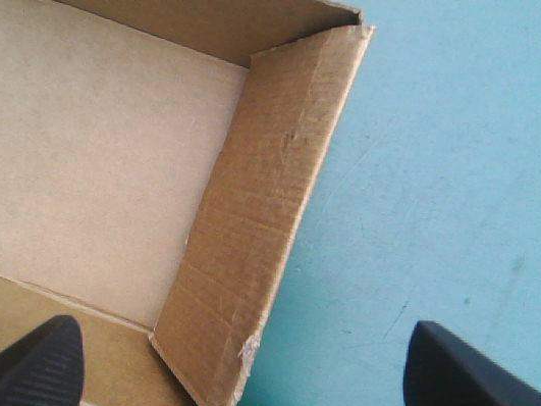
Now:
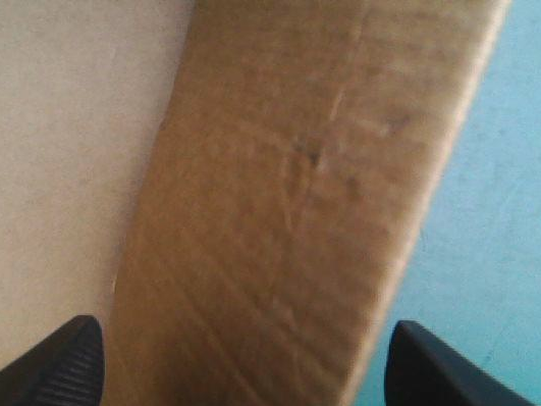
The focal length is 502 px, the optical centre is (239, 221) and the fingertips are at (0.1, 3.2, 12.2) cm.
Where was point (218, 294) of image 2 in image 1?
[250, 202]
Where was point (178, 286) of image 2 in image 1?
[229, 213]
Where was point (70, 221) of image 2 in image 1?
[161, 212]
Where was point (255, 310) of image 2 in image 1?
[268, 198]
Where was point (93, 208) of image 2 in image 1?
[174, 205]
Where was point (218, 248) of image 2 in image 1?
[252, 186]
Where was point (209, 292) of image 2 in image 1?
[246, 204]
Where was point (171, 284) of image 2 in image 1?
[225, 217]
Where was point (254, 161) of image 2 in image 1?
[269, 146]
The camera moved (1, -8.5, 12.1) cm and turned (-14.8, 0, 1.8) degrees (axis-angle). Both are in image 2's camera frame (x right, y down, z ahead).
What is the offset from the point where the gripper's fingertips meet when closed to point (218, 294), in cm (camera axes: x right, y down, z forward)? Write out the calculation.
In image 1: (250, 202)
Lens distortion: small
With the camera's turn undone = (250, 202) rotated by (14.8, 0, -1.8) degrees = (248, 67)
Parallax in y = 67 - 294 = -227 px
Pixels from centre = 67 - 221 = -154 px
Depth = (focal length * move down - pixels from centre * move ahead) / parallax = (502 * (-8.5) - (-154) * 12.1) / (-227) = (-4267 - (-1863.4)) / (-227) = -2403.6 / (-227) = 10.6 cm
Right of the camera = (x - centre x) * depth / focal length = (218 - 239) * 10.6 / 502 = -0.4 cm
Down from the camera = (y - centre y) * depth / focal length = (294 - 221) * 10.6 / 502 = 1.5 cm
Offset = (right, down, depth) - fingertips = (-0.4, 1.5, 10.6) - (0.1, 3.2, 12.2) = (-0.5, -1.7, -1.6) cm
Is that point where the fingertips would close? no
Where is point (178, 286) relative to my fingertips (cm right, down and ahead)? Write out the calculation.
In image 1: (229, 213)
Lens distortion: small
With the camera's turn undone = (229, 213) rotated by (14.8, 0, -1.8) degrees = (226, 80)
Parallax in y = 80 - 286 = -206 px
Pixels from centre = 80 - 221 = -141 px
Depth = (focal length * move down - pixels from centre * move ahead) / parallax = (502 * (-8.5) - (-141) * 12.1) / (-206) = (-4267 - (-1706.1)) / (-206) = -2560.9 / (-206) = 12.4 cm
Right of the camera = (x - centre x) * depth / focal length = (178 - 239) * 12.4 / 502 = -1.5 cm
Down from the camera = (y - centre y) * depth / focal length = (286 - 221) * 12.4 / 502 = 1.6 cm
Offset = (right, down, depth) - fingertips = (-1.5, 1.6, 12.4) - (0.1, 3.2, 12.2) = (-1.6, -1.6, 0.2) cm
Is that point where the fingertips would close? maybe
